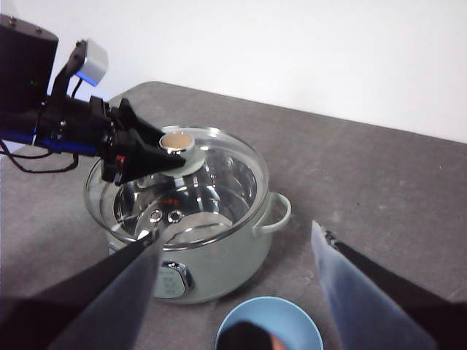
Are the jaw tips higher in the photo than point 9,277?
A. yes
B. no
A

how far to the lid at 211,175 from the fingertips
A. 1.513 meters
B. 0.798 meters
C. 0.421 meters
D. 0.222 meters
C

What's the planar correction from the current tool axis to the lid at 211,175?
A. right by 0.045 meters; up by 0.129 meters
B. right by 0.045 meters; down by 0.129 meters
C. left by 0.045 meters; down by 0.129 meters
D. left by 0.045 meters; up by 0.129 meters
C

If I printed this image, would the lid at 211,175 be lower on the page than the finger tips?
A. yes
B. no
B

